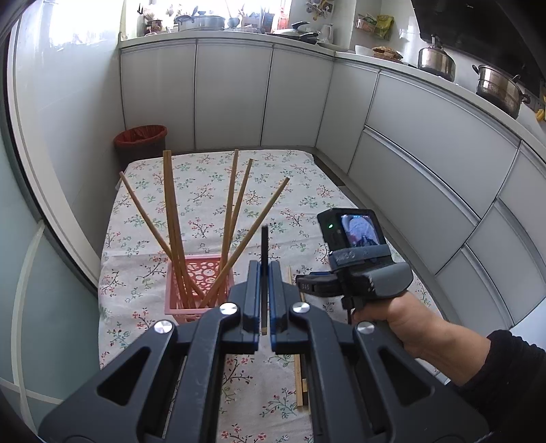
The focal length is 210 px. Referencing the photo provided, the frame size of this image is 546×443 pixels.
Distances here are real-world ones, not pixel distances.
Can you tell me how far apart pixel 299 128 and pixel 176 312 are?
129.0 cm

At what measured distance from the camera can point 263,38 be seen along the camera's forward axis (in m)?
0.793

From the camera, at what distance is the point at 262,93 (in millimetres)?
1020

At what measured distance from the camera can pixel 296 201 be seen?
1.653 ft

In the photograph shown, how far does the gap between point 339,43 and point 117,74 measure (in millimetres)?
1541

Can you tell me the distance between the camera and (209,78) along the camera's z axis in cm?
87.5

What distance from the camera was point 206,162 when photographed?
0.581m

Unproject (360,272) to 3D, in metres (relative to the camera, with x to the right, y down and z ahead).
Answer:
(0.092, 0.055, 0.180)

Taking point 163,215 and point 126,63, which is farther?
point 126,63

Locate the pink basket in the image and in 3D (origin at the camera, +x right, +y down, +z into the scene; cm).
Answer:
[199, 290], at (-8.0, 9.4, 24.2)

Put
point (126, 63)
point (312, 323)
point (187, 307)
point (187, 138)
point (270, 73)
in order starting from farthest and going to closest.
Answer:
point (187, 138), point (270, 73), point (126, 63), point (187, 307), point (312, 323)

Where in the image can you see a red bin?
[140, 137]

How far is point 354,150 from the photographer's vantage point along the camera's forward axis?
40.58 inches

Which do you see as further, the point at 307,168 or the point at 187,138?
the point at 187,138

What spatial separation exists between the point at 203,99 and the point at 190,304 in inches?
40.57

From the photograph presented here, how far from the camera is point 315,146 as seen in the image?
1.373 metres

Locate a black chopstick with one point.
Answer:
(264,245)

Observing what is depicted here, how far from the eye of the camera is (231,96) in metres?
0.983

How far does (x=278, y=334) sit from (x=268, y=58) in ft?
3.914

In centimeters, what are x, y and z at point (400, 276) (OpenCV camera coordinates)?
(13.8, 6.3, 17.2)
